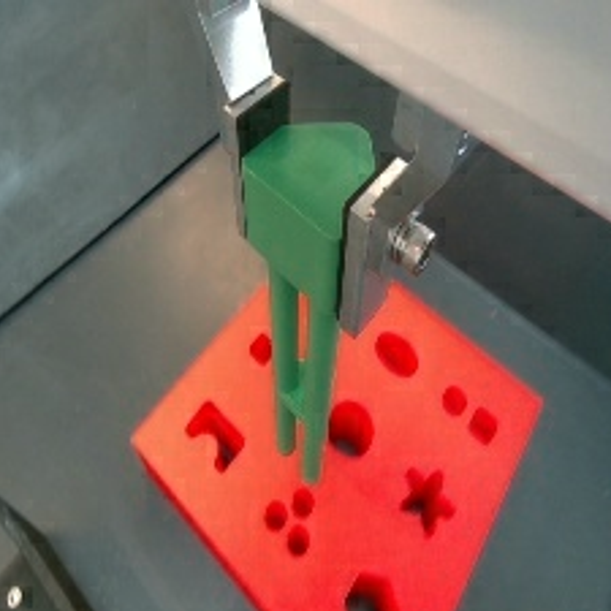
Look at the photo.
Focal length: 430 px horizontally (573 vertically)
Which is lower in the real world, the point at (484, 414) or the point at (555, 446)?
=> The point at (555, 446).
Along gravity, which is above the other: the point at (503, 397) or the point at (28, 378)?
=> The point at (503, 397).
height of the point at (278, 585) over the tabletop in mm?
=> 50 millimetres.
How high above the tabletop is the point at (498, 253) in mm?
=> 39 millimetres.
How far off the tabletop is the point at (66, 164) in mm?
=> 46 millimetres.
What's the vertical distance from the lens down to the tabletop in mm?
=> 338 millimetres.
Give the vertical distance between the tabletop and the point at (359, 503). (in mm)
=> 50 millimetres.
